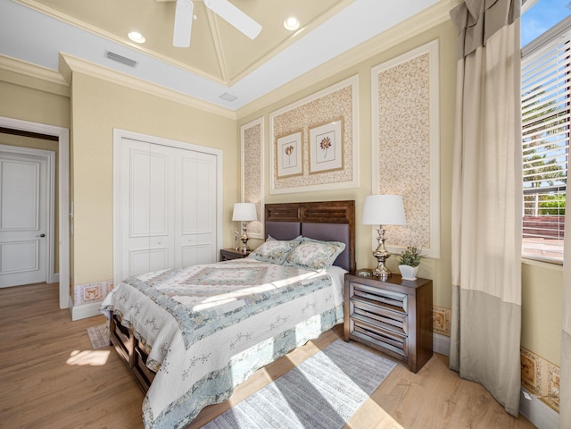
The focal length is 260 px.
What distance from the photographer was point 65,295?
341 centimetres

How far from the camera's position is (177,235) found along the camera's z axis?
3.93 m

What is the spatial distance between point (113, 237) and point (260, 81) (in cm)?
283

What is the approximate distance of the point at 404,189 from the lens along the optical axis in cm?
249

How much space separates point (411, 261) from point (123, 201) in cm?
350

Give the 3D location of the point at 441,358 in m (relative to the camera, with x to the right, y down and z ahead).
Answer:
(1.32, 1.22, 2.18)

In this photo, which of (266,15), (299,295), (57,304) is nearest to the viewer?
(299,295)

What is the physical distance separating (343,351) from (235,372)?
3.58 ft

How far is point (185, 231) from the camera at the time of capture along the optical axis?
13.2 feet

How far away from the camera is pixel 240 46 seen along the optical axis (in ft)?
9.70

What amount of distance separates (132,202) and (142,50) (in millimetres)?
1846

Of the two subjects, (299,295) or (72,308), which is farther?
(72,308)

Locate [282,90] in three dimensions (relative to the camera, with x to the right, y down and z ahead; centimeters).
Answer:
(-4, -177, 370)

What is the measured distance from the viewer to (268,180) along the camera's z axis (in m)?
4.00

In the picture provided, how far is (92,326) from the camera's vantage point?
9.42 feet

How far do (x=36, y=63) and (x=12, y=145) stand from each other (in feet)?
6.34

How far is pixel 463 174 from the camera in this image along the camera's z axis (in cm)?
192

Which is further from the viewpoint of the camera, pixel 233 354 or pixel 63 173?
pixel 63 173

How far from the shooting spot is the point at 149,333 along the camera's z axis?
5.31 feet

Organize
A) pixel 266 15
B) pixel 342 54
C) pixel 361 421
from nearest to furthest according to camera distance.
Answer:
pixel 361 421 → pixel 266 15 → pixel 342 54

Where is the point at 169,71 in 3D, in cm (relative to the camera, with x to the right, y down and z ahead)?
(-148, -184, 331)

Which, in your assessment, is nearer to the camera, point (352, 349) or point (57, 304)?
point (352, 349)

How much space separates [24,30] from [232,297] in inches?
132
